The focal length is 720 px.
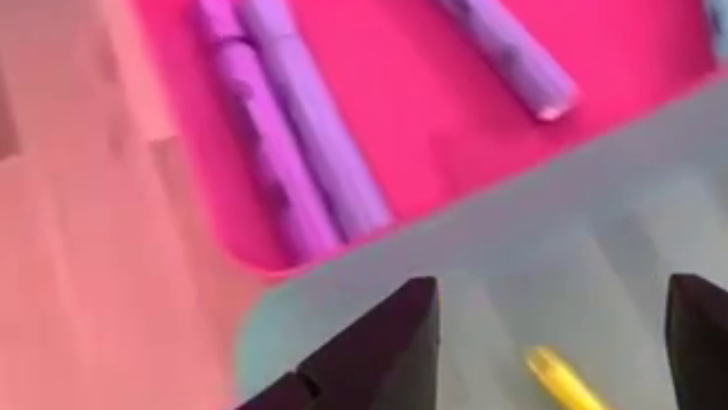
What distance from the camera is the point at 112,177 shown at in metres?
0.289

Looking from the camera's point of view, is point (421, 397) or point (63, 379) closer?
point (421, 397)

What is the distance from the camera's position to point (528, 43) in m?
0.256

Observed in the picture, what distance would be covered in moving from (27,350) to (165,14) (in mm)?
129

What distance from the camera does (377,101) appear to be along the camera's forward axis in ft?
0.918

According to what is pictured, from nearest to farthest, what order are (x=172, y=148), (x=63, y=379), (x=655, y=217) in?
(x=655, y=217) → (x=63, y=379) → (x=172, y=148)

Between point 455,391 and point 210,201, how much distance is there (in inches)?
4.43

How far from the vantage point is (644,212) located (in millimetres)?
247

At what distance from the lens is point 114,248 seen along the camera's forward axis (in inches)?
10.97

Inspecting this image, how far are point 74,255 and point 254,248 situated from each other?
0.065m

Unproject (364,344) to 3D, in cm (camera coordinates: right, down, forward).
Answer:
(0.0, 1.6, 8.3)

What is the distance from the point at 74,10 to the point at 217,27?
7.3cm

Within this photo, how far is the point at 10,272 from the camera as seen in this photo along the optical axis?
282mm

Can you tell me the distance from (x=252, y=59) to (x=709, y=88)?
164 mm

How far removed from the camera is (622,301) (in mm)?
238

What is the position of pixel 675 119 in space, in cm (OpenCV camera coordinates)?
(9.3, -2.6, 20.3)

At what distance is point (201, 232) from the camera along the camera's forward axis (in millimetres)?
276

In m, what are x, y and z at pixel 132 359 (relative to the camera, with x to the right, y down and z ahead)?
(-0.077, 0.052, 0.263)

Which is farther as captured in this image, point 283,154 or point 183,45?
point 183,45

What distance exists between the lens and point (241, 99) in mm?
273

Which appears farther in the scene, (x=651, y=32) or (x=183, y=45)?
(x=183, y=45)

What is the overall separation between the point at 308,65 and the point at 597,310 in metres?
0.137

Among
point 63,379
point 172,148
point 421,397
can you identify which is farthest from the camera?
point 172,148
